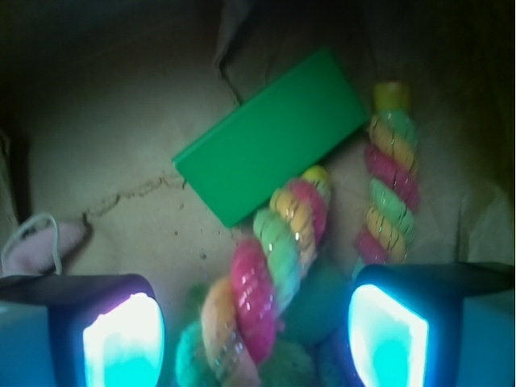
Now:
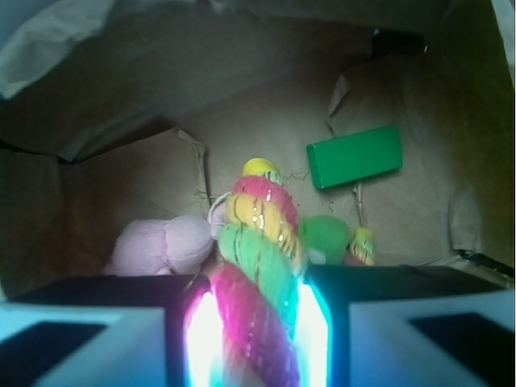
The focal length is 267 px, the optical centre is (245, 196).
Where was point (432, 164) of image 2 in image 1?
[426, 152]
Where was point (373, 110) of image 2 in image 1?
[310, 52]
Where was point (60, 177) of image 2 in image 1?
out of view
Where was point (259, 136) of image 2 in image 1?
[108, 113]
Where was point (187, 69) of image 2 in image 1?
out of view
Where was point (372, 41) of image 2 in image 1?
out of view
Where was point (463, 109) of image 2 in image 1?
[484, 32]
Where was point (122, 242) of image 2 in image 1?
out of view
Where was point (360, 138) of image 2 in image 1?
[270, 101]
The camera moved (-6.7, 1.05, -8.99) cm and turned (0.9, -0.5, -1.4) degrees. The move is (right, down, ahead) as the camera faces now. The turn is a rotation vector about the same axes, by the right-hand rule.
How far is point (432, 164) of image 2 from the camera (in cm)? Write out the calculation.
Match in image 1: (426, 152)
Lens distortion: too large to triangulate
Depth: about 18.6 cm
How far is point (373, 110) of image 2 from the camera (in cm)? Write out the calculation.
Match in image 1: (310, 52)
Lens distortion: small
With the camera's turn undone = (310, 52) rotated by (-0.9, 0.5, 1.4) degrees = (315, 59)
Shift in x = 315 - 373 = -58 px
Pixels from centre = 315 - 245 = 70 px
Depth = (focal length * move right - pixels from centre * move ahead) / shift = (267 * (-6.7) - 70 * (-8.99)) / (-58) = (-1788.9 - (-629.3)) / (-58) = -1159.6 / (-58) = 20.0 cm
